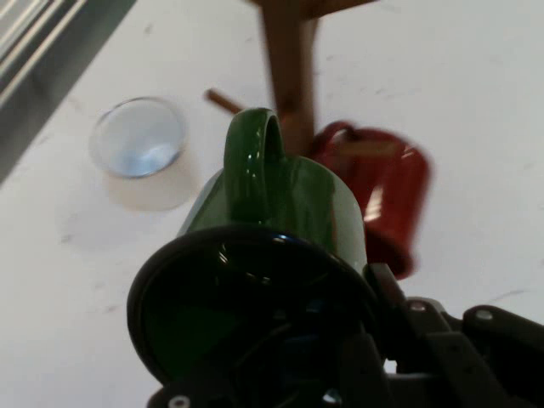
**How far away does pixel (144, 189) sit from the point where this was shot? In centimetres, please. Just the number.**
48.6

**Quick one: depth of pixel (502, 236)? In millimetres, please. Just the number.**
473

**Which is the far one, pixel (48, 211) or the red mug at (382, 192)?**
pixel (48, 211)

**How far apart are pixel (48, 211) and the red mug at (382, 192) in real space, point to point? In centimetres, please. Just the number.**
34.9

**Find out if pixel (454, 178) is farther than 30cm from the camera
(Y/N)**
Y.

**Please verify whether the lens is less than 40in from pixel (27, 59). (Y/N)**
Y.

